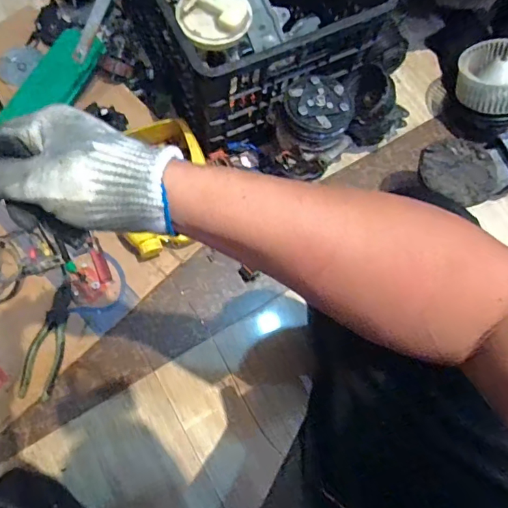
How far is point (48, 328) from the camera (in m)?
0.774
